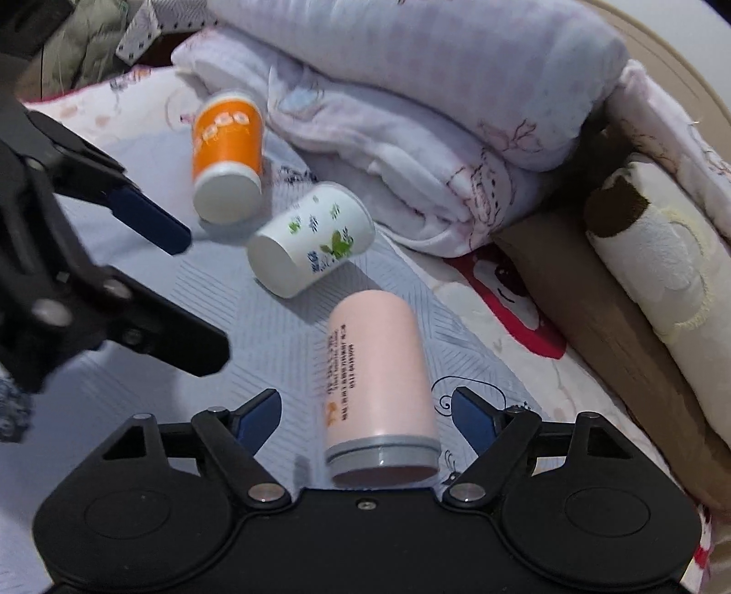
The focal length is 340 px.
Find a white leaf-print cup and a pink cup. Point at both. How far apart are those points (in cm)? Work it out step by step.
White leaf-print cup: at (313, 238), depth ≈ 22.6 cm
Pink cup: at (377, 384), depth ≈ 16.7 cm
Offset in the image plane ≈ 9.6 cm
Depth offset = 22.6 − 16.7 = 5.9 cm
Total distance = √(offset in the image plane² + depth offset²) = √(9.6² + 5.9²) = 11.3 cm
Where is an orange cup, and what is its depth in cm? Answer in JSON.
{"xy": [227, 153], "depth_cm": 24.2}
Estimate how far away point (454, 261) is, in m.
0.40
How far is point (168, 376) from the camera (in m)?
0.18
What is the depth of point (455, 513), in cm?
5.3
